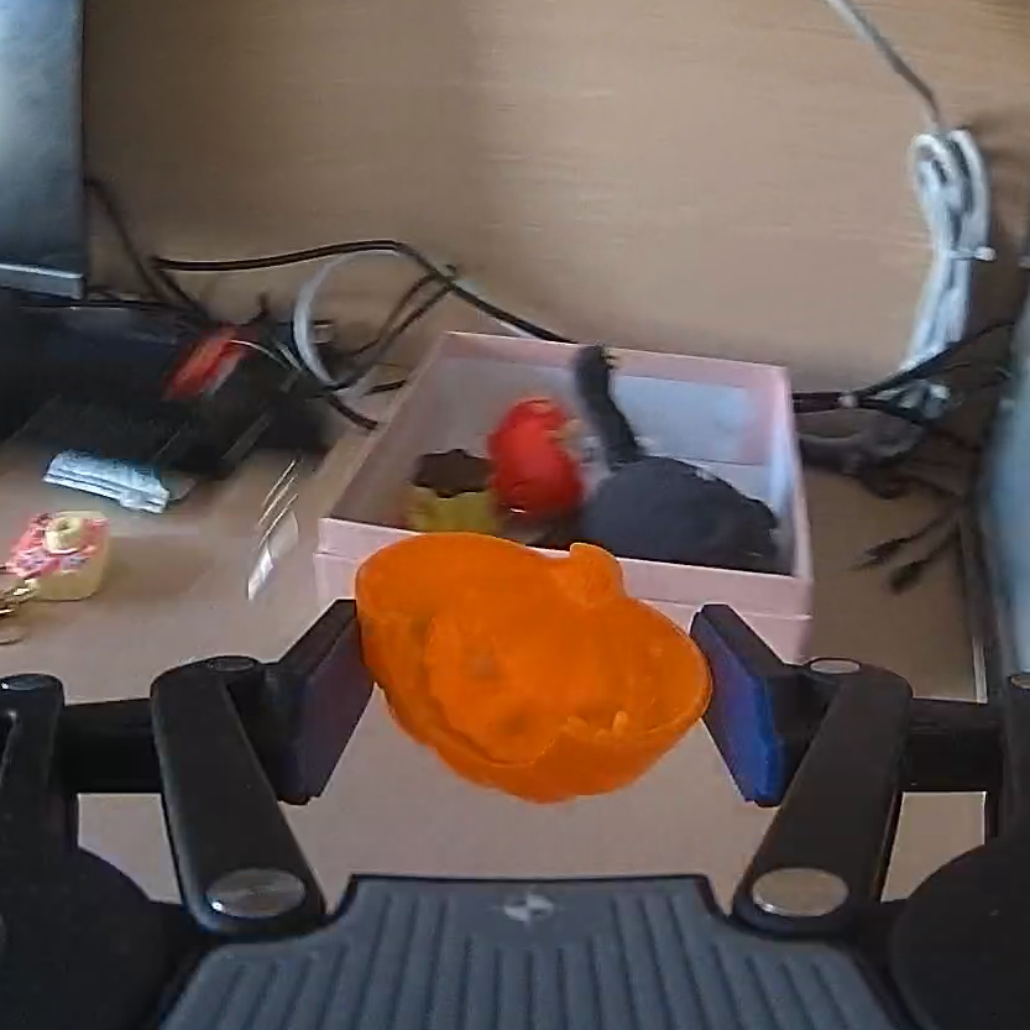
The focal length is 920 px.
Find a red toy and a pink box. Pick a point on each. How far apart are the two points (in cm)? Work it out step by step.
Red toy: pixel (532, 469), depth ≈ 45.0 cm
Pink box: pixel (711, 413), depth ≈ 50.4 cm
Offset in the image plane ≈ 10.3 cm
Depth offset = 50.4 - 45.0 = 5.4 cm
Straight-line distance = sqrt(offset in the image plane^2 + depth offset^2) = sqrt(10.3^2 + 5.4^2) = 11.6 cm
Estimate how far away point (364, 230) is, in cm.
60.1
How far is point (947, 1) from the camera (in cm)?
42.8
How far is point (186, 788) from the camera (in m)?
0.068
